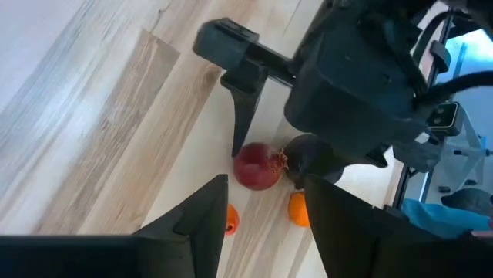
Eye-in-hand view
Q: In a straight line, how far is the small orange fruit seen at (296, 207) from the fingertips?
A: 18.1 centimeters
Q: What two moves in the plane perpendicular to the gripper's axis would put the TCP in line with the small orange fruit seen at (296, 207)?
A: 4.4 centimeters right; 10.8 centimeters down
